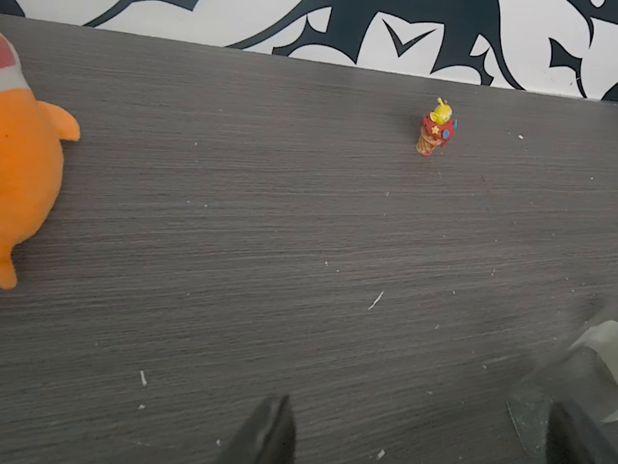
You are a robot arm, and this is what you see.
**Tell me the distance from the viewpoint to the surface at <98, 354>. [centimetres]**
About 38.1 centimetres

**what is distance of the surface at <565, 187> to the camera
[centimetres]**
About 58.8 centimetres

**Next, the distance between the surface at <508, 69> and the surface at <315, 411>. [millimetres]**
About 585 millimetres

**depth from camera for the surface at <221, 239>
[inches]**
About 17.6 inches

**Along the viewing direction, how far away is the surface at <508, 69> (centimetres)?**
About 70.3 centimetres

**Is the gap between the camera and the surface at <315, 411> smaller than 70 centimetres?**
Yes

